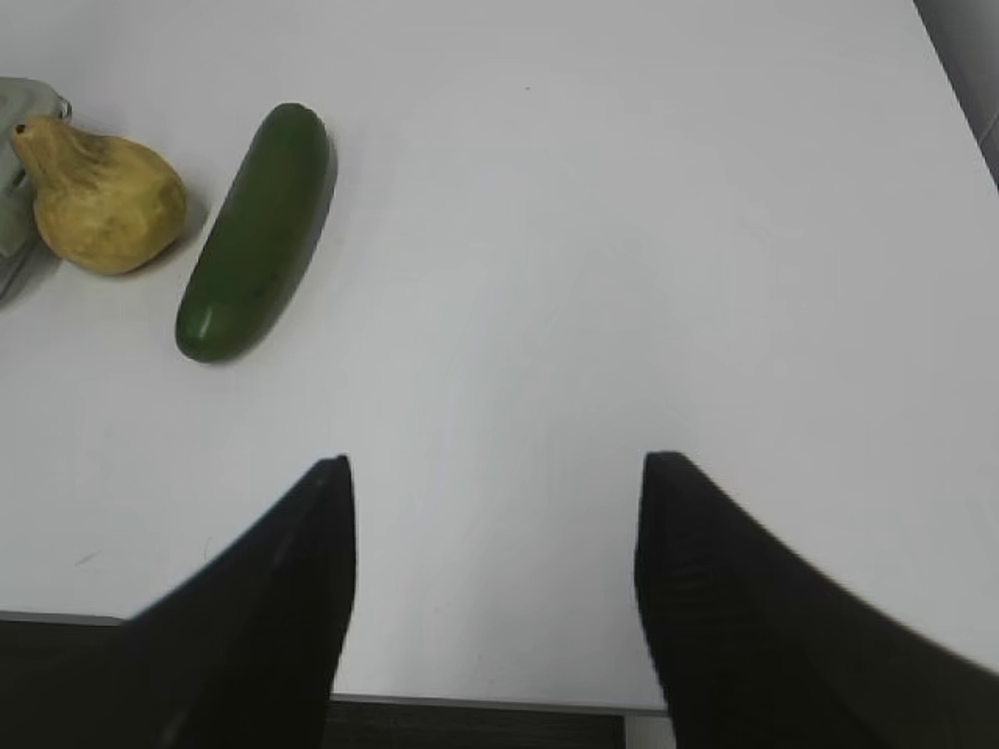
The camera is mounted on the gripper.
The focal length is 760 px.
<question>Should the operator aim the camera further left or right to frame the yellow pear near (110, 202) in the middle?</question>
<answer>Left</answer>
<question>If the cucumber near (255, 258) were shoved to the left across the picture, would it head toward the edge or the middle?</question>
<answer>The edge</answer>
